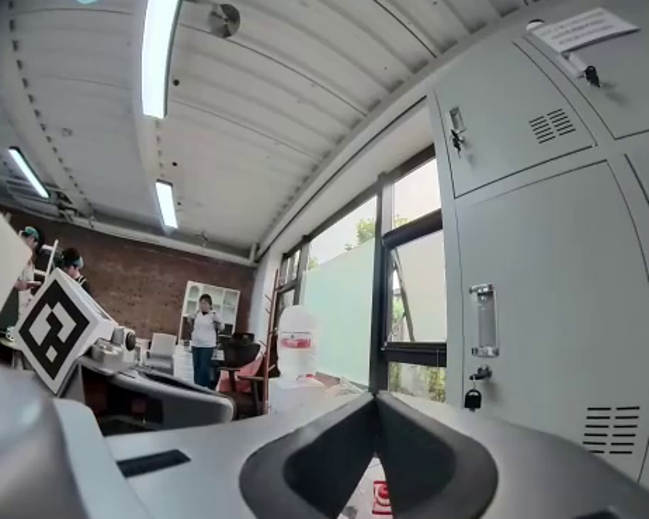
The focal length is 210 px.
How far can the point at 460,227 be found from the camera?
32.2 cm

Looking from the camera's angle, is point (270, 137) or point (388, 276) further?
point (270, 137)

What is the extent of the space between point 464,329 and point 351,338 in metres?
1.61

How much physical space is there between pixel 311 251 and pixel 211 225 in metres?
2.04

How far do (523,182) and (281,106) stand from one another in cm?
201.5

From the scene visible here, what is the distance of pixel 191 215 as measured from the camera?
139.73 inches

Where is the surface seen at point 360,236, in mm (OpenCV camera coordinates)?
(352, -230, 2116)

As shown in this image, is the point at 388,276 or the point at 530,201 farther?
the point at 388,276

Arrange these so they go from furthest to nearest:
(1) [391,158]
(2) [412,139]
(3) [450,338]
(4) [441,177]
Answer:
(1) [391,158] → (2) [412,139] → (4) [441,177] → (3) [450,338]

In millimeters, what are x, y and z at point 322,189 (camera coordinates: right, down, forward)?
(-38, -781, 2374)

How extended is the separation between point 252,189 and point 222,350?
238.2cm

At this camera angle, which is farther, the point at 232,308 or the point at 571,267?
the point at 232,308

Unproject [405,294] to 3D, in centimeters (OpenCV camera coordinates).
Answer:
(58.2, 25.1, 144.5)

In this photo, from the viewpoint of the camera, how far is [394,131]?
1.45m

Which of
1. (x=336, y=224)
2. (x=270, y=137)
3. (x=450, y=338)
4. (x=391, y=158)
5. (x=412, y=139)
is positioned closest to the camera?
(x=450, y=338)

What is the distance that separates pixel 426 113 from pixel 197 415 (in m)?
1.78

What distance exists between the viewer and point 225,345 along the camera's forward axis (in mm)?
2872

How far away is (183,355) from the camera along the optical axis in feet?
10.51

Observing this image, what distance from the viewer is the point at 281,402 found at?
108.5 cm

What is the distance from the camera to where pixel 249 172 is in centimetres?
253.5

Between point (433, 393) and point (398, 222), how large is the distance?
4.257ft

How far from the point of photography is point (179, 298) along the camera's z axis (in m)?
3.79

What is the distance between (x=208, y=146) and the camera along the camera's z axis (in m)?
2.17
